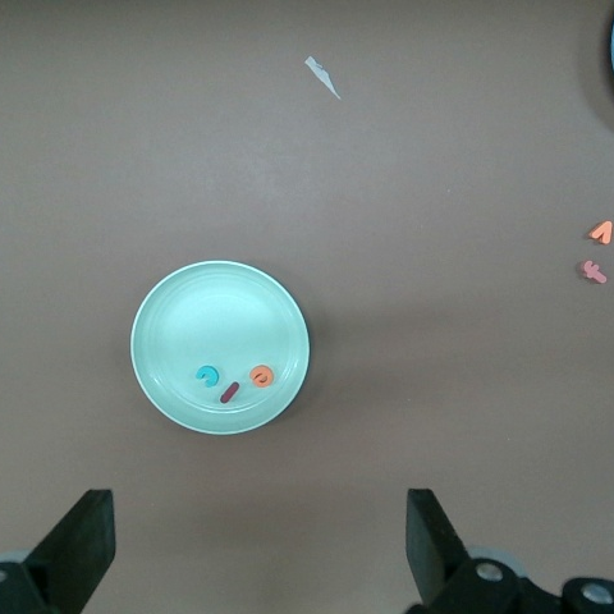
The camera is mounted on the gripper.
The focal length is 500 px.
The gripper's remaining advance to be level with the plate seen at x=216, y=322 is forty centimetres.
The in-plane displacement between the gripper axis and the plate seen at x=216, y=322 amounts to eight centimetres to the left and two centimetres up.
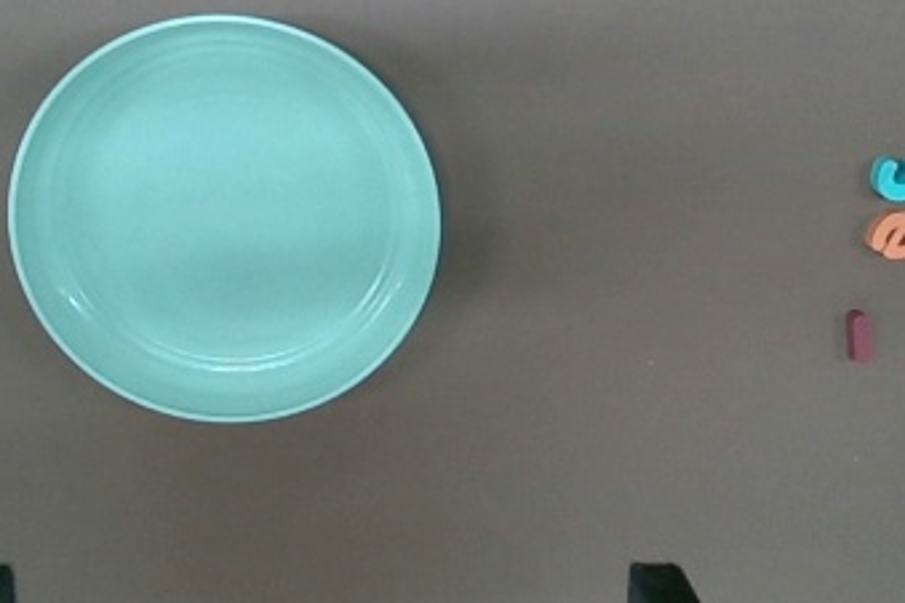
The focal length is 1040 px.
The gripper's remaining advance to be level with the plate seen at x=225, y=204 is thirty-three centimetres.
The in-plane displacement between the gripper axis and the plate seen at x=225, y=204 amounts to seven centimetres to the left and three centimetres up.
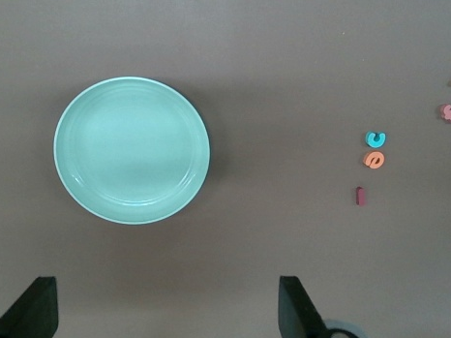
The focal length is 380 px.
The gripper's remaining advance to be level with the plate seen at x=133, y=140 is thirty-four centimetres.
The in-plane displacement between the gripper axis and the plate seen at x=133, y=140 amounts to seven centimetres to the left and four centimetres up.
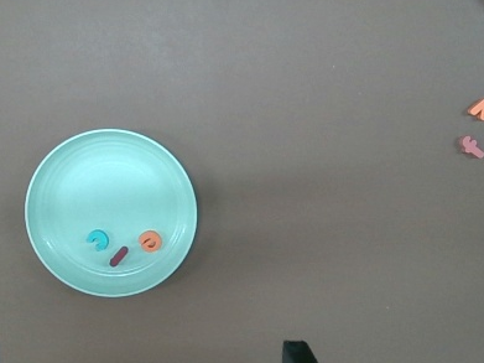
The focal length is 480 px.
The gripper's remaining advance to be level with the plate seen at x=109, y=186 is forty-one centimetres.
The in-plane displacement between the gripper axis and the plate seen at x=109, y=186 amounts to six centimetres to the left and one centimetre up.
